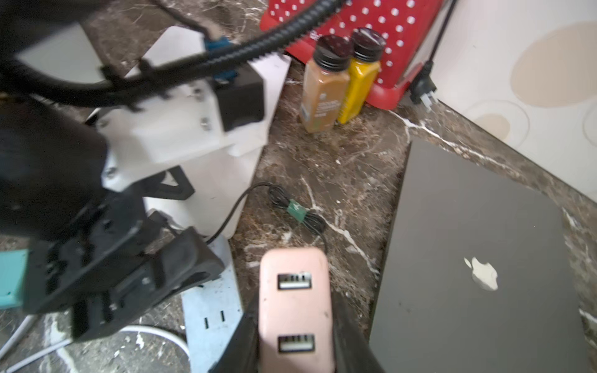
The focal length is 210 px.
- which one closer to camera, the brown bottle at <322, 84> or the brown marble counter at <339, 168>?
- the brown bottle
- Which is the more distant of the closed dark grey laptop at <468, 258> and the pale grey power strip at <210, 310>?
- the closed dark grey laptop
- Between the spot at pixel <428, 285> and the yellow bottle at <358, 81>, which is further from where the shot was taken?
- the yellow bottle at <358, 81>
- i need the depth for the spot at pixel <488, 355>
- 19.6cm
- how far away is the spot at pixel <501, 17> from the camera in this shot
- 30.8cm
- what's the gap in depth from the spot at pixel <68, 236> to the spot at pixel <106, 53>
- 22.3cm
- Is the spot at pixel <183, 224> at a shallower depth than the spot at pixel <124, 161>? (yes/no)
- no
